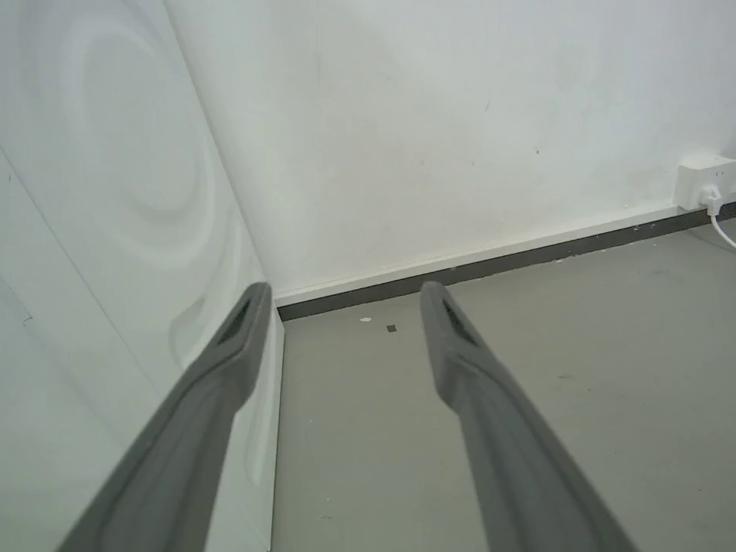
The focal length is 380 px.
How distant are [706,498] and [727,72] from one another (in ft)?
2.456

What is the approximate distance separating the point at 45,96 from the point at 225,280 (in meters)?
0.306

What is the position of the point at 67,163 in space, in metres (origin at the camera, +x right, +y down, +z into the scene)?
(-0.205, -0.077, 0.237)

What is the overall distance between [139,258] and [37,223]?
0.341 feet

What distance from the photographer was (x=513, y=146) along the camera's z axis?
719 millimetres

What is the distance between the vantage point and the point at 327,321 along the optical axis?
0.810 meters

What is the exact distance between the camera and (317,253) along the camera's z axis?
0.761 meters

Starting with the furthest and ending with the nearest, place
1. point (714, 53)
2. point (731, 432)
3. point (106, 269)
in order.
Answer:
point (714, 53), point (731, 432), point (106, 269)

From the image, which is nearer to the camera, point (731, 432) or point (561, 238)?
point (731, 432)

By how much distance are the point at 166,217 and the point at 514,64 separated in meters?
0.612

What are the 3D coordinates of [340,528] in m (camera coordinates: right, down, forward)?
(-0.036, 0.319, 0.471)

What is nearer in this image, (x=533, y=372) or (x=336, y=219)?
(x=533, y=372)

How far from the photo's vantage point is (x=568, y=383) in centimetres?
59.8

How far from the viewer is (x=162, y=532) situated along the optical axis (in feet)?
0.168

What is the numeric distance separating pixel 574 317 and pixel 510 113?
1.266ft

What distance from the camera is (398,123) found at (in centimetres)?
66.3

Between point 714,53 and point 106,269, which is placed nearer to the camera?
point 106,269

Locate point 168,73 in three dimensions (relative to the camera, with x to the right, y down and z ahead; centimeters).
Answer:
(-25.8, -26.3, 46.0)

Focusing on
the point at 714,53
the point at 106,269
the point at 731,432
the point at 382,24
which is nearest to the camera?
the point at 106,269

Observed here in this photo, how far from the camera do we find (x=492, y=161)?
72.5cm

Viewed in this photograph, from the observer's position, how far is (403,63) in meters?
0.617

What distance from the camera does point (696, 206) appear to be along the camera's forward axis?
803 millimetres

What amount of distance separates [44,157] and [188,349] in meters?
0.204
